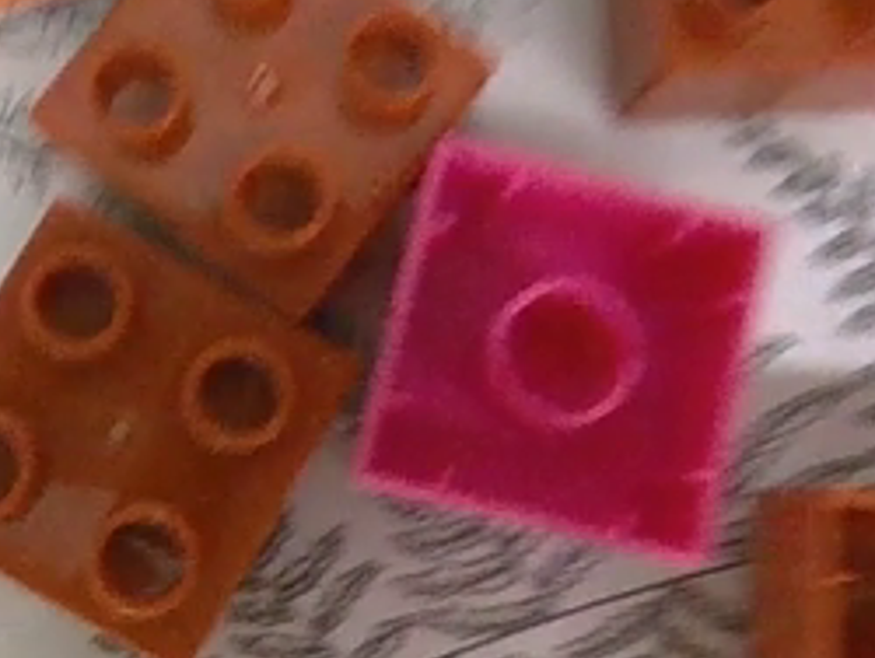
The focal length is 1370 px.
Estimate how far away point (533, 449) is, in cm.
12.1
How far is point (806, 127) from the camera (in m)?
0.149
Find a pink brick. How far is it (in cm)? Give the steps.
Position in the image: (558, 362)
Opposite edges: (527, 523), (607, 182)
Size in pixels = sqrt((607 - 527)**2 + (523 - 182)**2) = 350 px
Real size ~ 3.1 cm
Depth = focal length * real size / size in pixels = 1370 * 3.1 / 350 = 12.1 cm
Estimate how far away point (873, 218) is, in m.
0.148
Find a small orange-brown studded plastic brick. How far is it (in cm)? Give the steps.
Position in the image: (124, 421)
Opposite edges: (30, 586), (206, 279)
Size in pixels = sqrt((206 - 30)**2 + (586 - 279)**2) = 354 px
Real size ~ 3.0 cm
Depth = focal length * real size / size in pixels = 1370 * 3.0 / 354 = 11.6 cm
